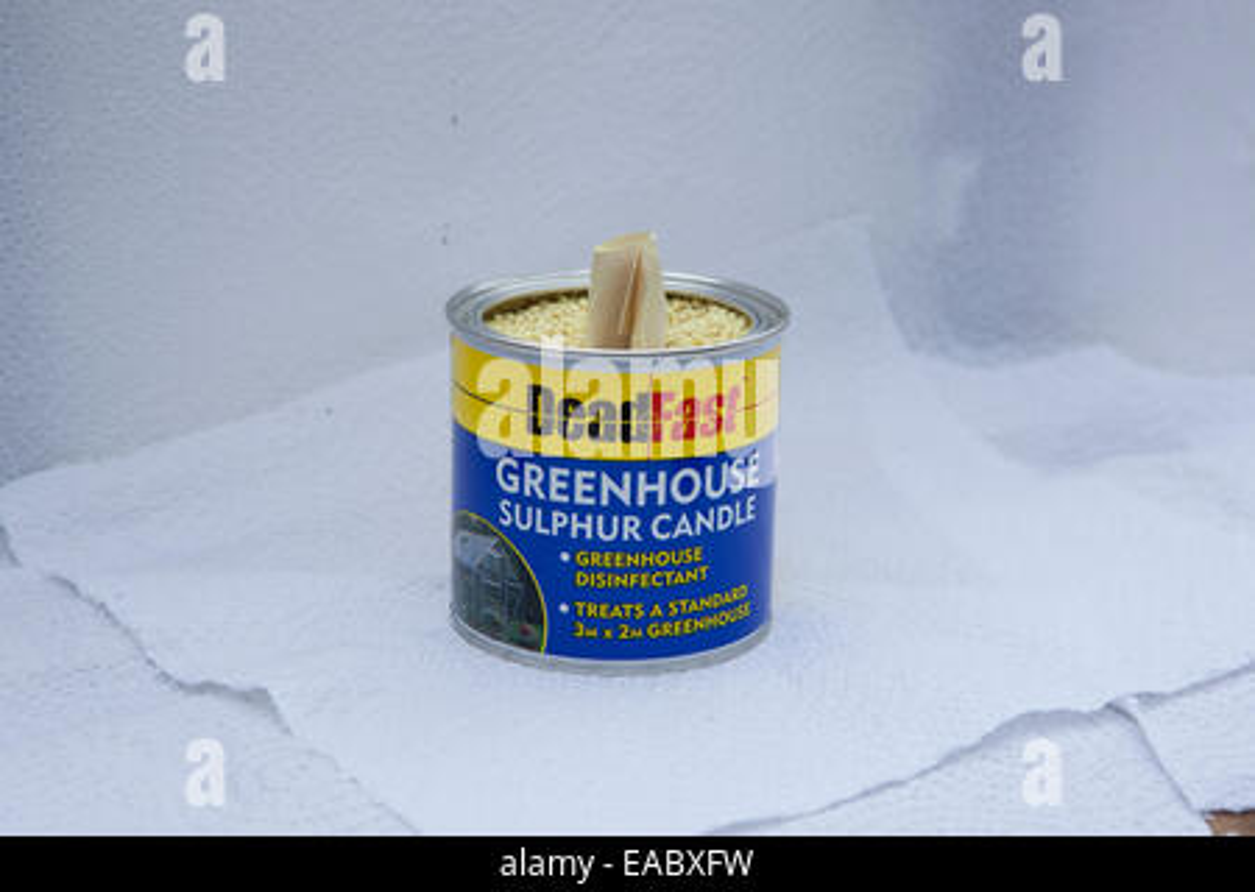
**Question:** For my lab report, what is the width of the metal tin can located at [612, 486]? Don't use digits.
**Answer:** seven centimetres

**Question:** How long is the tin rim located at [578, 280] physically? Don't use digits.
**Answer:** eight centimetres

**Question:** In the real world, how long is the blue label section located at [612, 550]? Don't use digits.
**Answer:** seven centimetres

